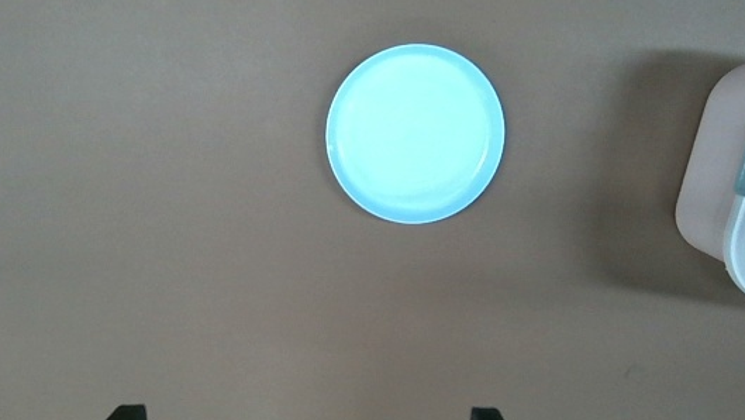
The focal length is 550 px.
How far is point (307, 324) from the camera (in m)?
0.642
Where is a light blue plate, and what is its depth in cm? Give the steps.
Pixel: (414, 127)
Opposite edges: (414, 44), (414, 223)
Size in the image = 223 − 44 = 179 px
Actual size ≈ 18.6 cm
Depth = focal length × actual size ÷ size in the image = 550 × 18.6 ÷ 179 = 57.2 cm
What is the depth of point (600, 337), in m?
0.623
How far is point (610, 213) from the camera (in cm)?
59.4
